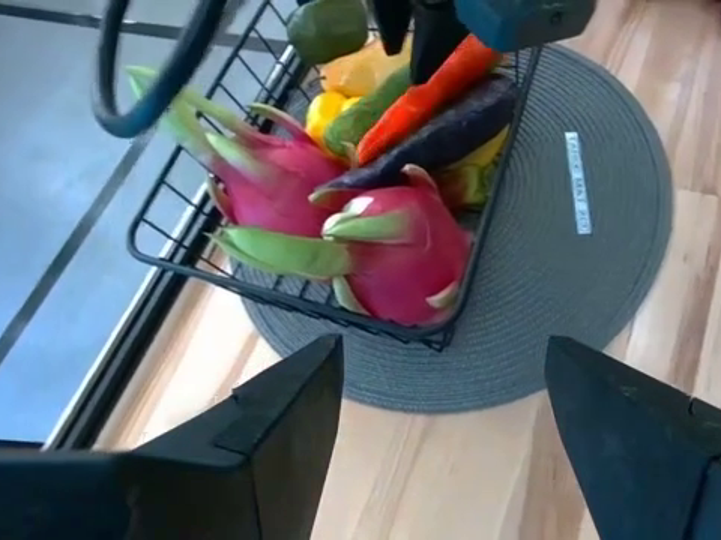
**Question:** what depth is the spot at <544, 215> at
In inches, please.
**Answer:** about 14.4 inches

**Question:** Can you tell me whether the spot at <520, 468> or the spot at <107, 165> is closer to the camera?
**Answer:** the spot at <520, 468>

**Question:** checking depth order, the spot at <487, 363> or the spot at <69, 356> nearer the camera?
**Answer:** the spot at <487, 363>

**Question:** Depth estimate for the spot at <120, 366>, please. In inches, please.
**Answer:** about 16.5 inches

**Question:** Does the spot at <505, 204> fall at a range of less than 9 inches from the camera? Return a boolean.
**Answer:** false

